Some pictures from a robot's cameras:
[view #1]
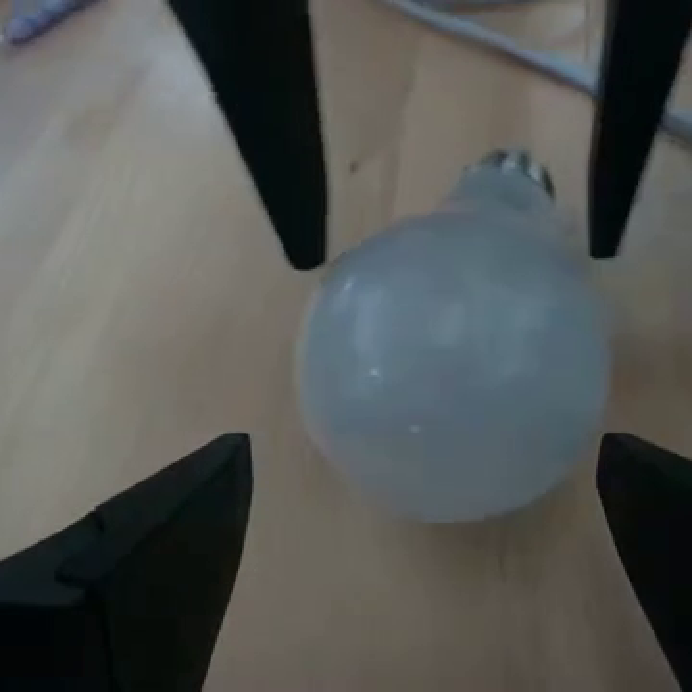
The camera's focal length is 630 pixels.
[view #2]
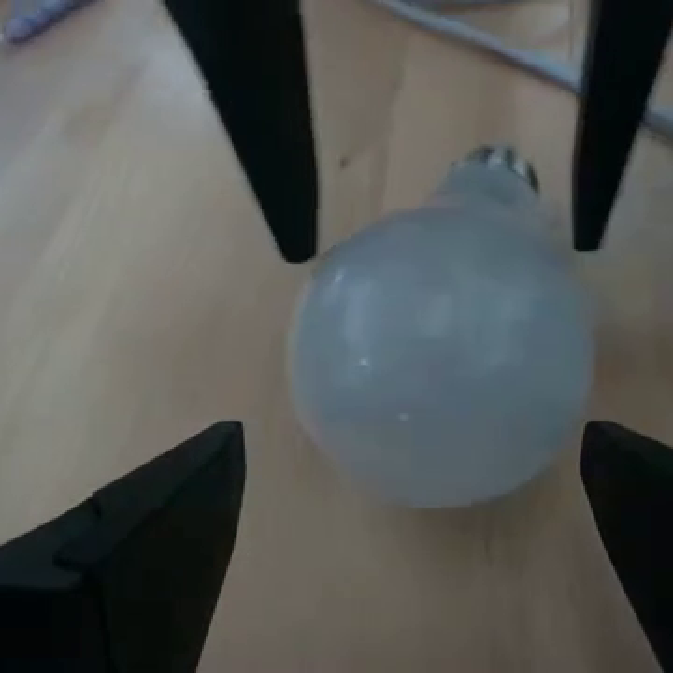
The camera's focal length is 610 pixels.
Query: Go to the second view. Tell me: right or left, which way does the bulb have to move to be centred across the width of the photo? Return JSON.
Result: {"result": "left"}
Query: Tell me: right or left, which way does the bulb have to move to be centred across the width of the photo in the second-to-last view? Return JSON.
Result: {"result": "left"}
